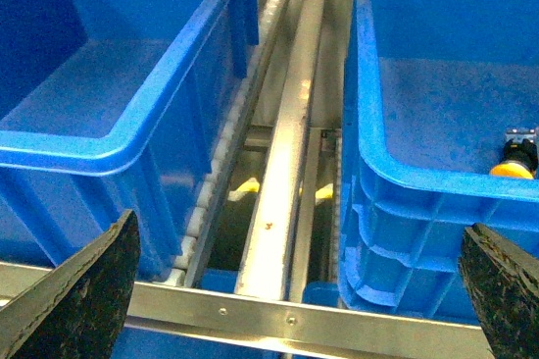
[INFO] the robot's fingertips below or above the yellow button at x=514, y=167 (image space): below
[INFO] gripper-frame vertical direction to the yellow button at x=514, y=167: down
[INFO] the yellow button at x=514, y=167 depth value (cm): 39.9
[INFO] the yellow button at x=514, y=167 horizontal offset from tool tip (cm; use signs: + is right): 24.7
